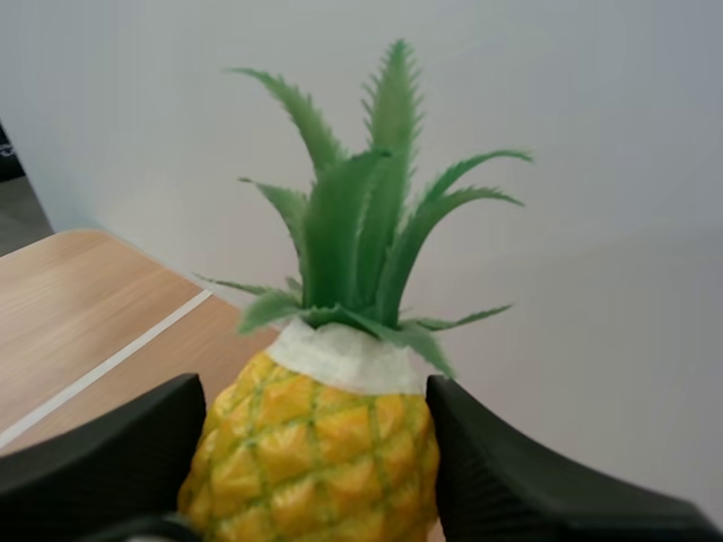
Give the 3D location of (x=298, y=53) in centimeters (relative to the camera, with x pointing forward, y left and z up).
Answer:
(27.0, 4.1, 13.8)

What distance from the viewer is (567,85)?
0.203 metres

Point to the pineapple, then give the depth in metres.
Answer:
[322,435], 0.081 metres

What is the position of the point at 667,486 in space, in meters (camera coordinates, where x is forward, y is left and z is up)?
(0.305, -0.213, -0.148)

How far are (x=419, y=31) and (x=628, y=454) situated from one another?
31.1 centimetres

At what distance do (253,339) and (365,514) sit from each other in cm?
38.8

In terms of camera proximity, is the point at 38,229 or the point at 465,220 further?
the point at 38,229

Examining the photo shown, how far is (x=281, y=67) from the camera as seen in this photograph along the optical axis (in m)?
0.283

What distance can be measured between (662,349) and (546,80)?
166mm

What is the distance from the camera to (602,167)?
8.45 inches

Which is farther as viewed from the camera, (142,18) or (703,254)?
(142,18)

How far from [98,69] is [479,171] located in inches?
13.95

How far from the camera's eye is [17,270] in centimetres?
47.8

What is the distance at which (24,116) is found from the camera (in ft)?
1.665

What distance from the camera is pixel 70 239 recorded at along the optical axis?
531 millimetres

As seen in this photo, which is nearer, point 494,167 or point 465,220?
point 494,167

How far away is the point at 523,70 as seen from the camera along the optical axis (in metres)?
0.210

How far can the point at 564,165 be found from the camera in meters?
0.224
